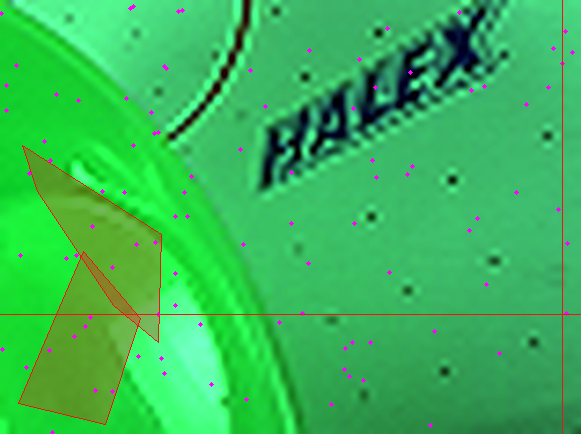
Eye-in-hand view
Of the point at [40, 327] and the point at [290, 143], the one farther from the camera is the point at [290, 143].
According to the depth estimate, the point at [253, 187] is 23.2 cm from the camera.
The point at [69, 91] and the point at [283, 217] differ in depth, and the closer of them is the point at [69, 91].
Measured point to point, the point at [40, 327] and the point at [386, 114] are 12.1 cm apart.
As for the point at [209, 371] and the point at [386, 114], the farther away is the point at [386, 114].
